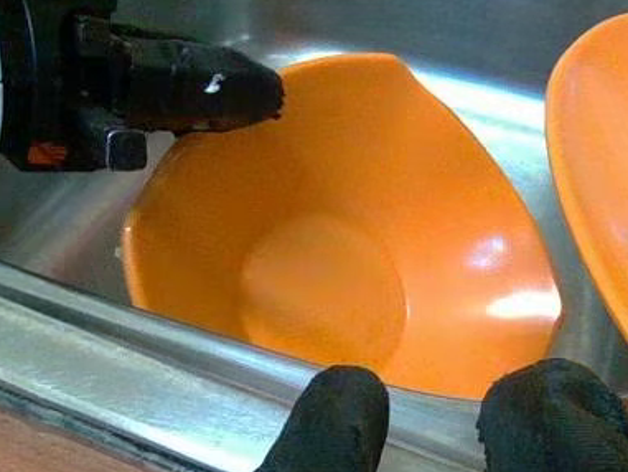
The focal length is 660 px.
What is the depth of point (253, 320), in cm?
29.9
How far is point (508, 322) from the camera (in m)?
0.324
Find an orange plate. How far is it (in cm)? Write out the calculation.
Pixel: (345, 231)
Edge pixels: (170, 153), (551, 271)
Size in pixels = sqrt((551 - 170)**2 + (271 - 153)**2) = 399 px
Real size ~ 18.1 cm
Distance from the camera = focal length * real size / size in pixels = 660 * 18.1 / 399 = 29.9 cm
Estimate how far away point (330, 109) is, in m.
0.300
